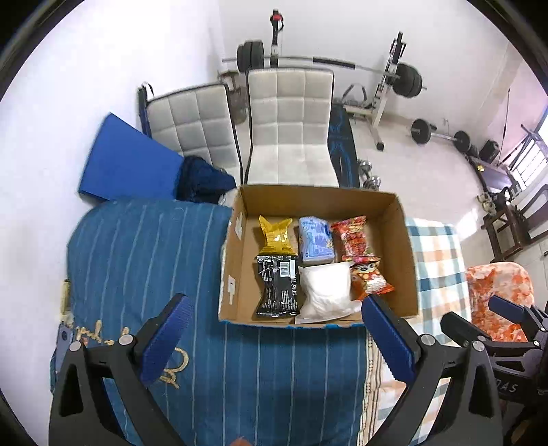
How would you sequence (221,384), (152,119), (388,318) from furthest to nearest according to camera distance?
(152,119)
(221,384)
(388,318)

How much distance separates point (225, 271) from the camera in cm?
33.2

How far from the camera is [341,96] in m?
1.64

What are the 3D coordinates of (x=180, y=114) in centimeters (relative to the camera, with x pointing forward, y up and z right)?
(71.2, 49.5, -39.7)

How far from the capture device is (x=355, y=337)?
1.205ft

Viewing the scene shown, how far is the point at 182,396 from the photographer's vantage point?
0.30m

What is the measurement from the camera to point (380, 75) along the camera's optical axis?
1348 mm

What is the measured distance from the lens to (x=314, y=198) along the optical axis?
0.42m

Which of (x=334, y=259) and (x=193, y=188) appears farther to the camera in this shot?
(x=193, y=188)

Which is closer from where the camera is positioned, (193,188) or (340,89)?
(193,188)

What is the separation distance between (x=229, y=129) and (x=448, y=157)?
236.9 centimetres

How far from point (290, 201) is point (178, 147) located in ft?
2.32

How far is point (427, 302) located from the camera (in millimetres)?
380

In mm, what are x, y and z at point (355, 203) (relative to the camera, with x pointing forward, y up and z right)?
(424, 62, 172)

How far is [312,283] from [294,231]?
0.14 metres

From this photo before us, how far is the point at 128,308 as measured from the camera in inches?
14.79

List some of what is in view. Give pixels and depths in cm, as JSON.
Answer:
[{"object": "blue striped cloth", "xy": [137, 257], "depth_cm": 42.5}, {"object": "open cardboard box", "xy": [240, 274], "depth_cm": 42.4}, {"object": "blue mat", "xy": [127, 161], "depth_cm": 56.9}]

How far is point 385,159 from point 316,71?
3.776 ft
